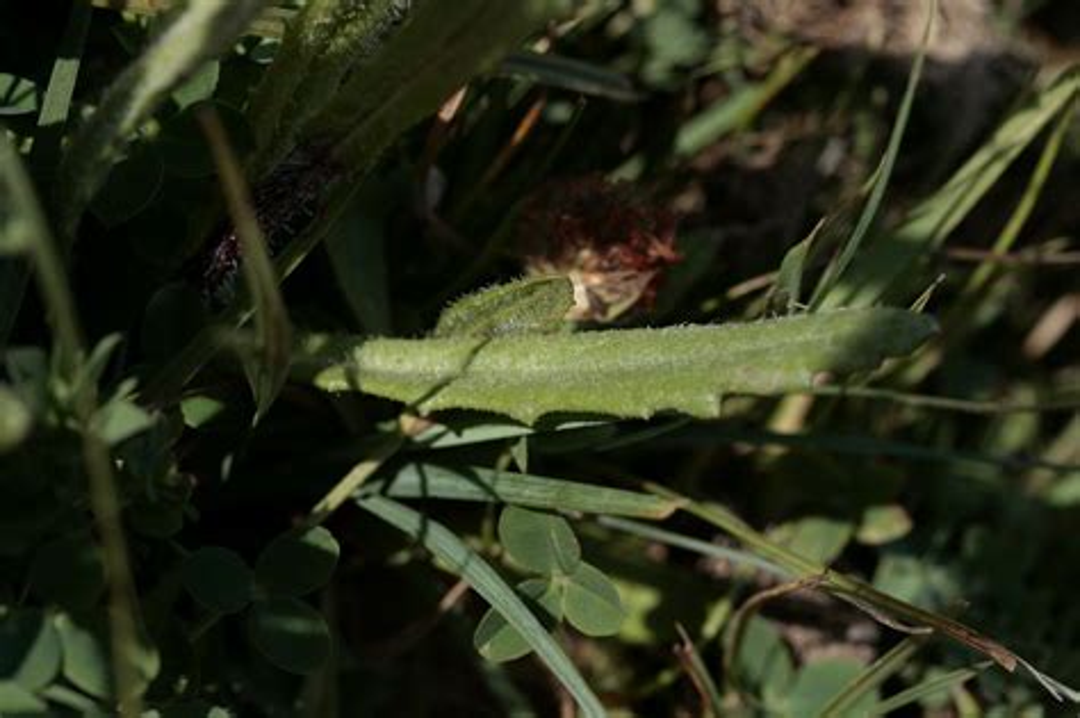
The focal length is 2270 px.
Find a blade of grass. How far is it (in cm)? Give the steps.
Location: (254, 274)
Edges: (213, 112), (276, 397)
Size in the image = sqrt((276 - 213)^2 + (397 - 112)^2) = 292 px
True size: about 2.6 cm
Distance = focal length * true size / size in the image = 2270 * 2.6 / 292 = 20.2 cm
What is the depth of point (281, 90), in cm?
22.4
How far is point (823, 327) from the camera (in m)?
0.212
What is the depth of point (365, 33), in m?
0.222
